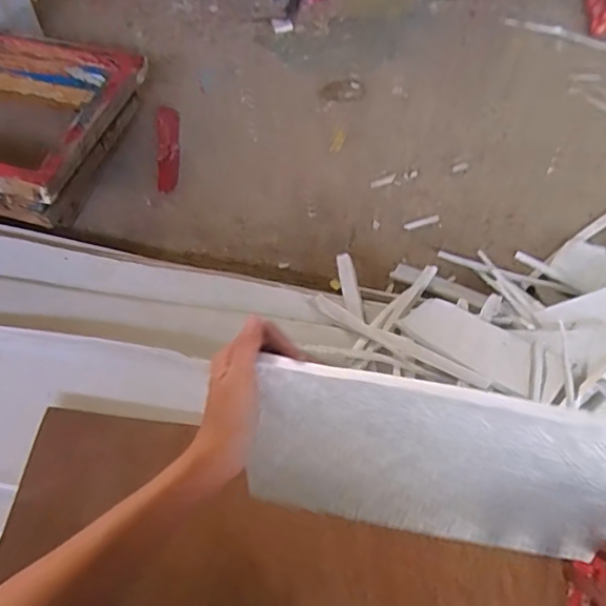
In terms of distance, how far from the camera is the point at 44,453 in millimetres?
649

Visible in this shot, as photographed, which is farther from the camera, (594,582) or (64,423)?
(64,423)

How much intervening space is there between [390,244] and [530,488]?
24.94 inches

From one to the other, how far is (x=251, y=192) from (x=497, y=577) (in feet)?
2.411

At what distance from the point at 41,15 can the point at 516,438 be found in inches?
62.61

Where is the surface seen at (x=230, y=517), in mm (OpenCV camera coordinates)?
(-74, 220, 584)

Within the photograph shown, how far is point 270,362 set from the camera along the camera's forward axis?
0.405 m

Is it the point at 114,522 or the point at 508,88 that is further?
the point at 508,88

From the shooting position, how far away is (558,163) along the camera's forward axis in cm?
111.5

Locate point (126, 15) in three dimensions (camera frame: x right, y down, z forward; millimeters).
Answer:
(-439, -712, 1457)

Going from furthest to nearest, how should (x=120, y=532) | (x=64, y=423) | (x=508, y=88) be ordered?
1. (x=508, y=88)
2. (x=64, y=423)
3. (x=120, y=532)

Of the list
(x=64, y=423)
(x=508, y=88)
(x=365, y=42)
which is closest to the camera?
(x=64, y=423)

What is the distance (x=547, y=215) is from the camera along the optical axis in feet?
3.457

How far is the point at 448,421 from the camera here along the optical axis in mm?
395

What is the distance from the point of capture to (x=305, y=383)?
40.6 cm

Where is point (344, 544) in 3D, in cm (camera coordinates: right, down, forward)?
(4.2, 24.6, 58.8)

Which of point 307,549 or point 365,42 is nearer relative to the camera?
point 307,549

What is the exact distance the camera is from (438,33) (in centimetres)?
138.2

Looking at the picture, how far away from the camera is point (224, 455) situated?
384mm

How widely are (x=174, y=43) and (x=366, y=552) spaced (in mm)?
1223

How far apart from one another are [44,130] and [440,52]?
87.4 cm

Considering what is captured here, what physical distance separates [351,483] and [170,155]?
84.5cm

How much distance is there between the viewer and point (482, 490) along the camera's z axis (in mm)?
431
